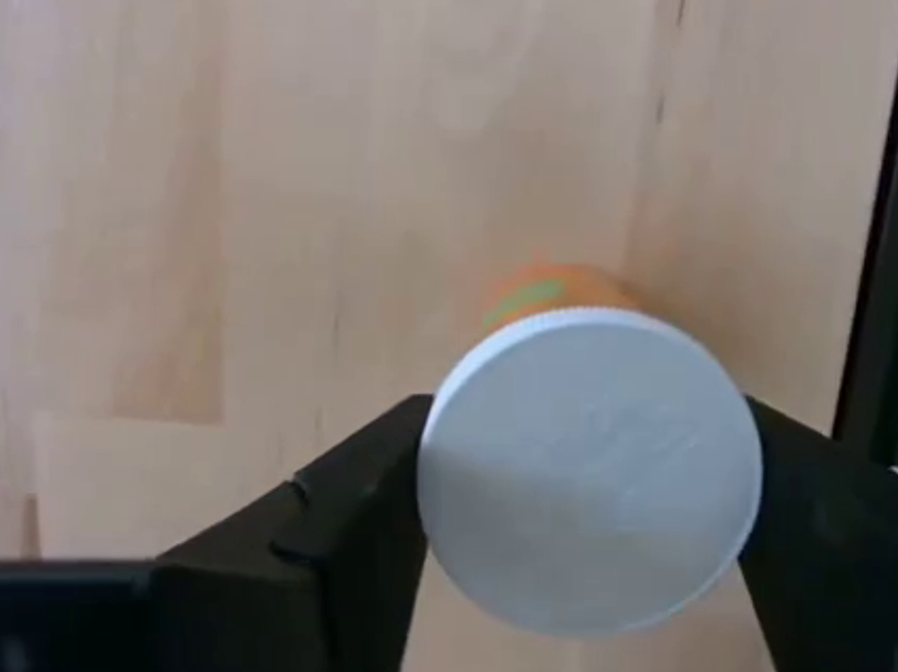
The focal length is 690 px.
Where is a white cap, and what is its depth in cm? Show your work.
Position in the image: (589, 456)
Opposite edges: (418, 471), (762, 471)
Span in the image = 762 - 418 = 344 px
Physical span ≈ 4.3 cm
Depth = focal length · physical span / span in the image = 690 · 4.3 / 344 = 8.6 cm
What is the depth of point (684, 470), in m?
0.09
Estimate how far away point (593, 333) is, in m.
0.08
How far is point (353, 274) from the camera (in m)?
0.15
